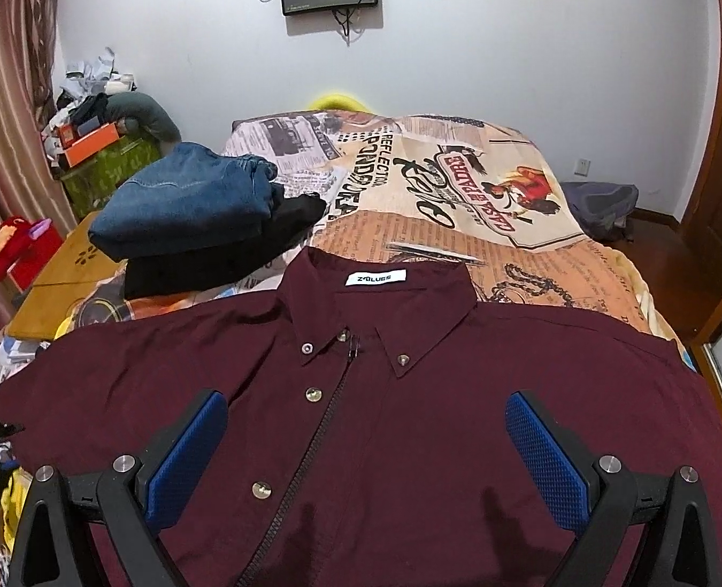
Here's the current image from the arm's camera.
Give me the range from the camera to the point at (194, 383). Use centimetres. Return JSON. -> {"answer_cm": 25.5}
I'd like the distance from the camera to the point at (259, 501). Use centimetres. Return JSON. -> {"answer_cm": 17.0}
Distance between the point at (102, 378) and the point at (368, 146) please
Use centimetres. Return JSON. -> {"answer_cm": 62.4}
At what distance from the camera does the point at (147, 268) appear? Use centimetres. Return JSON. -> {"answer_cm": 36.4}
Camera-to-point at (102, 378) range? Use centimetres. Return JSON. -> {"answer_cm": 27.1}
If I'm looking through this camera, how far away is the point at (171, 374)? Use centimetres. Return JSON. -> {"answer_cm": 26.5}
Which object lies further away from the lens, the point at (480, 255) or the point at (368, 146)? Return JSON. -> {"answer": "point at (368, 146)"}
